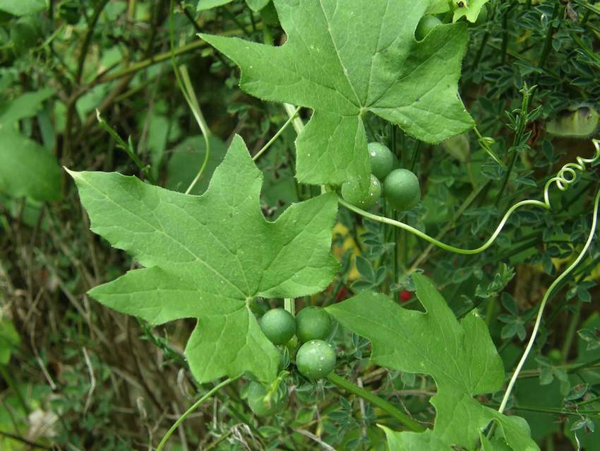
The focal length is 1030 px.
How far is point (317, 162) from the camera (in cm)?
20.7
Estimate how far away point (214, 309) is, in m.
0.207
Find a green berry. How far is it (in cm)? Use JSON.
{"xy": [315, 359], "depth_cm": 20.4}
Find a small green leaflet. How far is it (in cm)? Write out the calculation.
Position in the image: (210, 257)
Opposite edges: (81, 200), (316, 291)
Size in the image = sqrt((316 - 81)^2 + (291 - 200)^2) = 252 px
Real size: about 5.2 cm
Depth = focal length * real size / size in the image = 1030 * 5.2 / 252 = 21.3 cm
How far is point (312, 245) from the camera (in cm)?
21.1
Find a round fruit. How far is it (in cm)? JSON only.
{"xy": [402, 189], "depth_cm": 21.7}
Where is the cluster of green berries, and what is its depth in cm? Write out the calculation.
Position in the image: (306, 354)
Opposite edges: (260, 415), (318, 307)
Size in the image = sqrt((318 - 260)^2 + (415 - 307)^2) = 123 px
Real size: about 2.5 cm
Depth = focal length * real size / size in the image = 1030 * 2.5 / 123 = 20.9 cm
